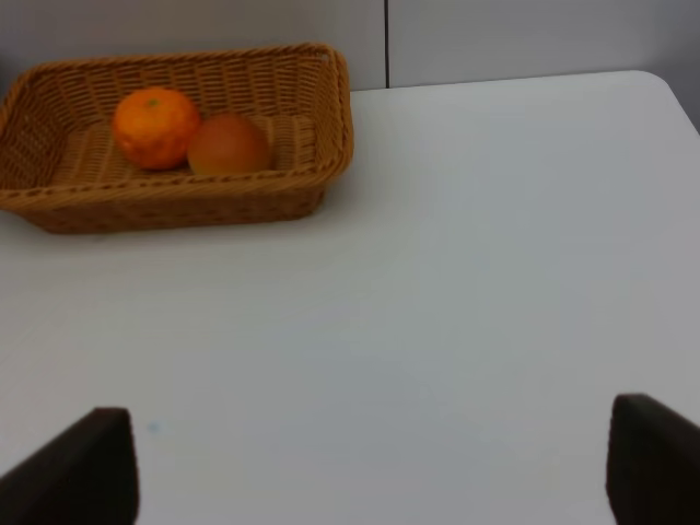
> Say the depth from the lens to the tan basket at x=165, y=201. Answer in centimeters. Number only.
50.4
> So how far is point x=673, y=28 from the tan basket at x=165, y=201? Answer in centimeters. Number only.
50.2
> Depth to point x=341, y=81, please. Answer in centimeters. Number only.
56.7
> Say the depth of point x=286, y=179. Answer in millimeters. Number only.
488
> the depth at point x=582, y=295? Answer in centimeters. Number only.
47.7
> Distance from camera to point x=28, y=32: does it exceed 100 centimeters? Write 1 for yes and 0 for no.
0
